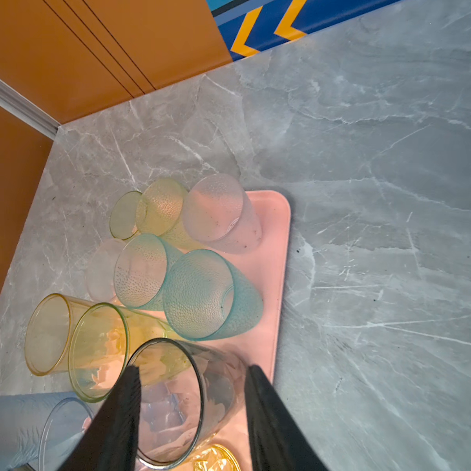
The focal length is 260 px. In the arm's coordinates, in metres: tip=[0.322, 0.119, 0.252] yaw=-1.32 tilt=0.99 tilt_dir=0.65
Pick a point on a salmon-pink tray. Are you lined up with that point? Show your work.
Salmon-pink tray: pixel (261, 263)
Going straight down, the gripper lands at: (311, 364)
Offset right in the image ≈ -0.042 m
Offset up in the image ≈ 0.109 m
Image right, in the arm's axes = (cos(yaw), sin(yaw)) = (cos(-1.32), sin(-1.32)) = (0.248, -0.969)
Image up, in the arm's axes = (-sin(yaw), cos(yaw)) = (0.969, 0.248)
Move = offset right × image right + offset up × image up = -0.042 × (0.248, -0.969) + 0.109 × (0.969, 0.248) = (0.095, 0.068) m
Target = tip + move = (0.322, 0.119) + (0.095, 0.068) = (0.417, 0.187) m
Length of the move = √(0.095² + 0.068²) = 0.117 m
Lined up (within 0.02 m)? 0.117 ≥ 0.02, so no
